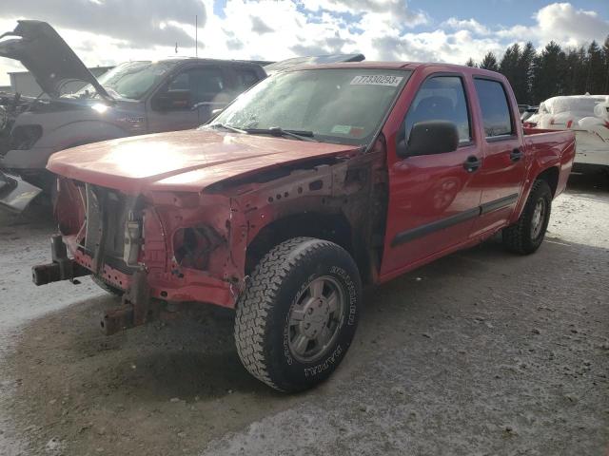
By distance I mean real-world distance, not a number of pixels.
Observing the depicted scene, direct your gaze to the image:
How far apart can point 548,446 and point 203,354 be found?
1914 mm

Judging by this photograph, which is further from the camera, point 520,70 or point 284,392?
point 520,70

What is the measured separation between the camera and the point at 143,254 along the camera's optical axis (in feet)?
8.15

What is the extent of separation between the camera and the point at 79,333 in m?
3.34

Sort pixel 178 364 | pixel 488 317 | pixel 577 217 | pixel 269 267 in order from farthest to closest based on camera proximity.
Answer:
1. pixel 577 217
2. pixel 488 317
3. pixel 178 364
4. pixel 269 267

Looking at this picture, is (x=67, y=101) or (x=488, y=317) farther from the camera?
(x=67, y=101)

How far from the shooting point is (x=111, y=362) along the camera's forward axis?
3.00 meters

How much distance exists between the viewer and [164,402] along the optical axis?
2.62 m

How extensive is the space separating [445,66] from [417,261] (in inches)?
57.7

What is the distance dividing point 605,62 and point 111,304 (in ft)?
243

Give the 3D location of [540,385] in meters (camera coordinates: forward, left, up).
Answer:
(2.91, -1.34, -0.89)

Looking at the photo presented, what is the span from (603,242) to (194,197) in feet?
18.1

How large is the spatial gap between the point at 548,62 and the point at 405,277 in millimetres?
71964

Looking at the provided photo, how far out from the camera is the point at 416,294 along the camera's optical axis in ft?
13.9

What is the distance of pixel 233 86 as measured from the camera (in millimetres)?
7129

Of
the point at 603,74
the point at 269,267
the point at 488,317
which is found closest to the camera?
the point at 269,267

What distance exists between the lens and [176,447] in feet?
7.49

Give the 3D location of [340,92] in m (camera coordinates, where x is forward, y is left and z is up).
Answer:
(3.50, -0.24, 0.92)

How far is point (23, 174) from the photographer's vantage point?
5.50 m

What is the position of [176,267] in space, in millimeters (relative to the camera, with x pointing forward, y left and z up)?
(2443, 608, -188)

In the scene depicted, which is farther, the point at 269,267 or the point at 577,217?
the point at 577,217

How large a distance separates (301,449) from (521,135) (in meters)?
3.65

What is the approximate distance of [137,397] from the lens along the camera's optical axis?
2.65 m
